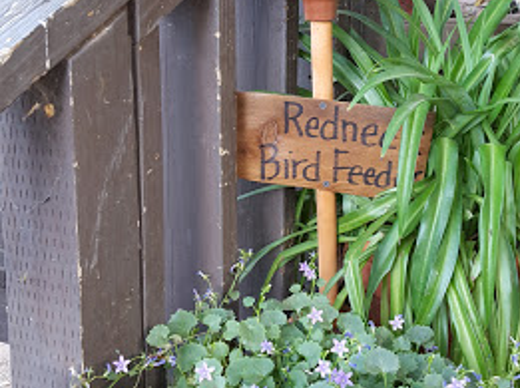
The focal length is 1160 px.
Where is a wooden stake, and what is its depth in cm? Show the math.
Location: (321, 194)
Opposite edges: (321, 20), (331, 301)
Size in the image = sqrt((331 - 321)^2 + (301 - 20)^2) = 281 px
True size: about 29.9 cm
Distance = focal length * true size / size in the image = 1160 * 29.9 / 281 = 123.4 cm
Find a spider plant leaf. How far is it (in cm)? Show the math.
Location: (491, 217)
Opposite edges: (487, 325), (493, 144)
Size in the image = sqrt((493 - 487)^2 + (325 - 144)^2) = 181 px
True size: about 19.2 cm
Distance = focal length * true size / size in the image = 1160 * 19.2 / 181 = 123.0 cm
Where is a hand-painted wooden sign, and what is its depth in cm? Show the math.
Location: (317, 144)
Opposite edges: (238, 132), (425, 162)
Size in the image = sqrt((425 - 238)^2 + (162 - 132)^2) = 189 px
True size: about 20.0 cm
Distance = focal length * true size / size in the image = 1160 * 20.0 / 189 = 122.8 cm
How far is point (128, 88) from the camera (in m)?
1.045
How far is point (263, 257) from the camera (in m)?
1.339
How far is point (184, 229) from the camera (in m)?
1.211
